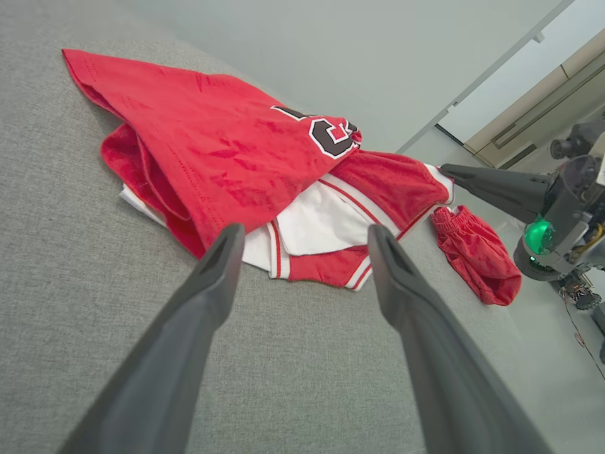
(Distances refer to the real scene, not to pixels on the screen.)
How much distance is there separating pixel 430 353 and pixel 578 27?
3.84 m

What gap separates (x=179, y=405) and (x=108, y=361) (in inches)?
4.99

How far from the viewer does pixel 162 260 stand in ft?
0.62

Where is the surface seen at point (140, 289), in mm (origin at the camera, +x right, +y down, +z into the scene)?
(-94, 36, 175)

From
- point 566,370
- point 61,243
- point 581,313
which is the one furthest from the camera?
point 581,313

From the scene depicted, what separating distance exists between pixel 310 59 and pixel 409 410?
2.252 ft

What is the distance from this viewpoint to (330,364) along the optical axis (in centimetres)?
23.9

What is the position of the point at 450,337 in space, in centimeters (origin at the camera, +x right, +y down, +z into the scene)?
(3.1, 2.3, 6.5)

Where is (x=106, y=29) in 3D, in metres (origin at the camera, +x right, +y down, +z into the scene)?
(-0.189, -0.190, 0.278)

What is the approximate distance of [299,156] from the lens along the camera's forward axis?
0.849 feet

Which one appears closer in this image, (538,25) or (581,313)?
(538,25)

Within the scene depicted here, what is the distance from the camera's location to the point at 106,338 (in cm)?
15.7

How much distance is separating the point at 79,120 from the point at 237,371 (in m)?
0.20

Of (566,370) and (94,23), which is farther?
(566,370)

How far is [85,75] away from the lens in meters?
0.22

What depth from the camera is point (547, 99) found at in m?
3.05

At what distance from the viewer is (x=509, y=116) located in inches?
126.17

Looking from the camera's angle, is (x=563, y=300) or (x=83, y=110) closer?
(x=83, y=110)

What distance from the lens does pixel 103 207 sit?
7.17 inches

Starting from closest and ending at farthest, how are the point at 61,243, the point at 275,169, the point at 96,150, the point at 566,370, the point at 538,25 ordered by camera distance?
1. the point at 61,243
2. the point at 96,150
3. the point at 275,169
4. the point at 538,25
5. the point at 566,370

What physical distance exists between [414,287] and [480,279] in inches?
17.62

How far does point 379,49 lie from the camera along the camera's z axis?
690 millimetres

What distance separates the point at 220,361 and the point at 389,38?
2.438 ft
